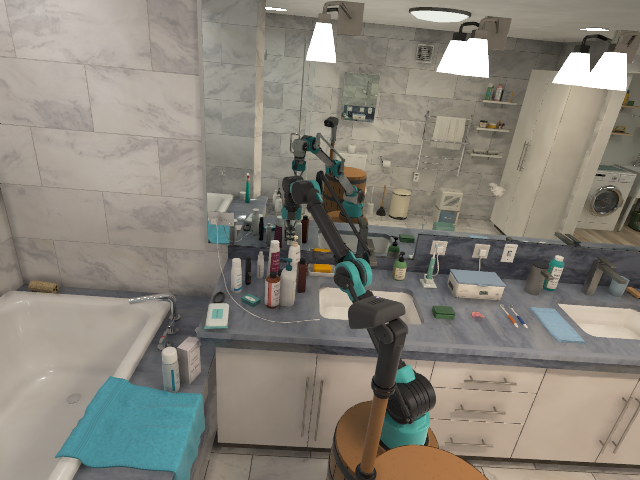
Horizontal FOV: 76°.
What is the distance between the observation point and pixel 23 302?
215.0 centimetres

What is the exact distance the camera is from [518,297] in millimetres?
2155

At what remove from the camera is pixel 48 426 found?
77.06 inches

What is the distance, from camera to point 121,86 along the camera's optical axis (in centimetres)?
190.7

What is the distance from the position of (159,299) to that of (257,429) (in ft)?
2.675

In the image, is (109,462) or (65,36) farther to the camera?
(65,36)

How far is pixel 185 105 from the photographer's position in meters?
1.945

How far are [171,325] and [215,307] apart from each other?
0.395m

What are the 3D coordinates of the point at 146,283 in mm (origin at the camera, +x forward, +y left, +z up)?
(2349, 1004, -252)

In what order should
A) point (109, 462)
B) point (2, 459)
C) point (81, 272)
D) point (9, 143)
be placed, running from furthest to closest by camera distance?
point (81, 272), point (9, 143), point (2, 459), point (109, 462)

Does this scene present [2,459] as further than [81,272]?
No

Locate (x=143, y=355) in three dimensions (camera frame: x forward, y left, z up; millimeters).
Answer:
(1899, 826, -541)

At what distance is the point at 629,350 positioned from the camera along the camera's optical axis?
181.1 centimetres

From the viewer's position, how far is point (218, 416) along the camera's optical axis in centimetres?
195.0

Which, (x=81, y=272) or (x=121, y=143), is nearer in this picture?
(x=121, y=143)

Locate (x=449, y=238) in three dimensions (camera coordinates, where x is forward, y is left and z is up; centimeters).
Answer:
(222.7, -71.1, 0.8)

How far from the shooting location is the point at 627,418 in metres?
1.982

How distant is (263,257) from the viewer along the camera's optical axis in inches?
81.22

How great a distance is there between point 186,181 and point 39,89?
30.38 inches

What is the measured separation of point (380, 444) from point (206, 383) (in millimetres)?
900

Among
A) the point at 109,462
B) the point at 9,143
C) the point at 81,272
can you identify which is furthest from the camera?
the point at 81,272

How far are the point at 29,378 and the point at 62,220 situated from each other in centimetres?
86.7

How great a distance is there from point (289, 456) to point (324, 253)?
3.569 ft
